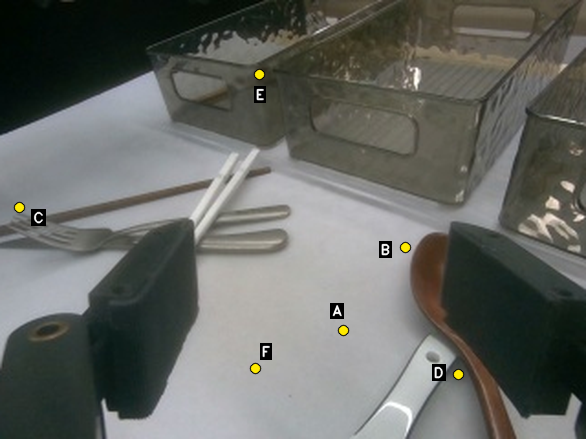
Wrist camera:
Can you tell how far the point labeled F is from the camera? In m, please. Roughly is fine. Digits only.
0.20
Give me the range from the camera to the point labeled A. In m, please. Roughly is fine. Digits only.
0.21
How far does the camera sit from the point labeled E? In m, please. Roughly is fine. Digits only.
0.31
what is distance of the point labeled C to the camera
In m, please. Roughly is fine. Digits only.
0.34
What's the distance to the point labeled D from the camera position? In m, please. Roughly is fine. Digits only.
0.18
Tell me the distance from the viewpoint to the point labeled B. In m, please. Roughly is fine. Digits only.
0.25
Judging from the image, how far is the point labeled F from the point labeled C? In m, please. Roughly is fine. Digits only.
0.27
